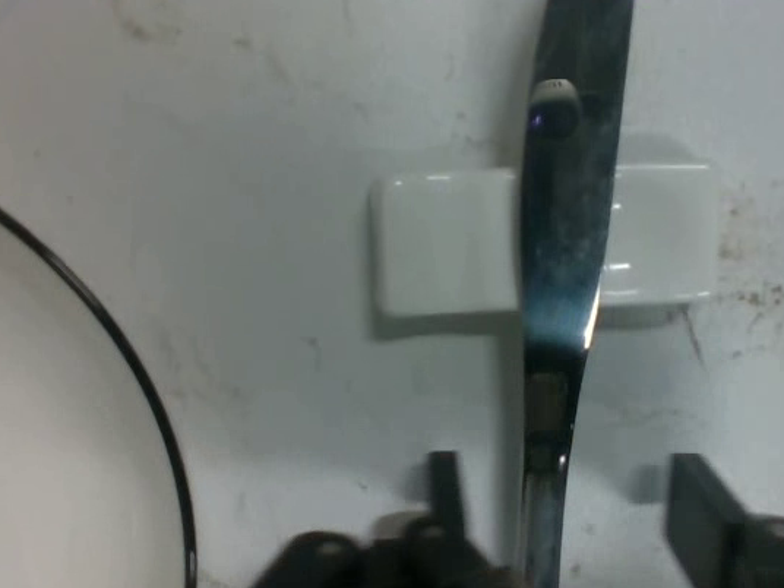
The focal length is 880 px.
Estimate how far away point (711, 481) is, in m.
0.160
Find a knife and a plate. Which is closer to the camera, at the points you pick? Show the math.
Knife: at (581, 62), depth ≈ 17.6 cm
Plate: at (73, 537), depth ≈ 20.6 cm
Depths: 17.6 < 20.6
Closer: knife
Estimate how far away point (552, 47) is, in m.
0.178
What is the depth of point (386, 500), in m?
0.209
